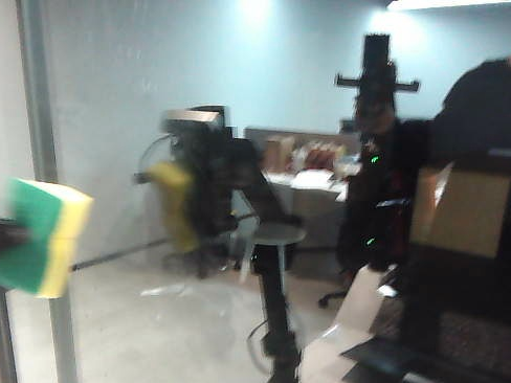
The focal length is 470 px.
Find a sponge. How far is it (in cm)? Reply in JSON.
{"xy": [51, 209], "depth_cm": 44.1}
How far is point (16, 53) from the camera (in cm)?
63.0
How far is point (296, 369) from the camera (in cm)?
117.5
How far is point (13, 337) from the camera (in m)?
0.698
